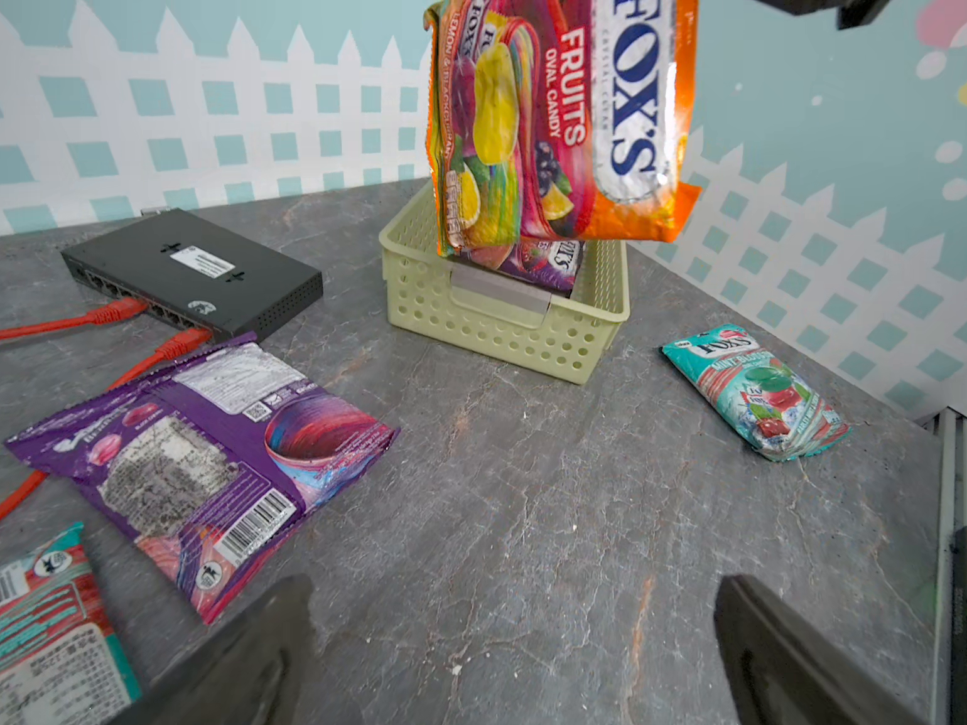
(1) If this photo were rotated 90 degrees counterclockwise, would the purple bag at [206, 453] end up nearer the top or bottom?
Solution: Bottom
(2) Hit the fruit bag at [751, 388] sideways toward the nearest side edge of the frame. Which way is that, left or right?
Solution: Right
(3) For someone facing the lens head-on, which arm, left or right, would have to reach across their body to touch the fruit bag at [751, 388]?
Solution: Right
